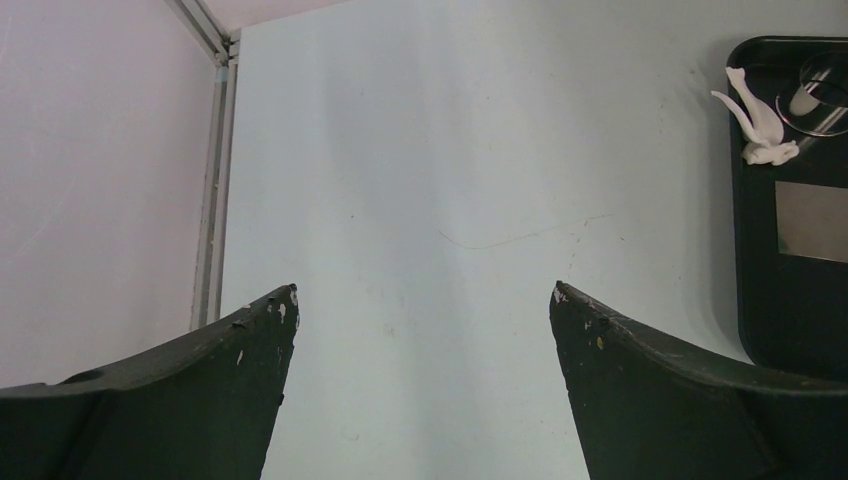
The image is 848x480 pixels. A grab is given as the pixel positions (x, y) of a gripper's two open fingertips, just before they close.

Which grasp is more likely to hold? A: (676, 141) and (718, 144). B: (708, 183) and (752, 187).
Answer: B

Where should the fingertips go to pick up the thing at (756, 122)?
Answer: [[712, 203], [751, 205]]

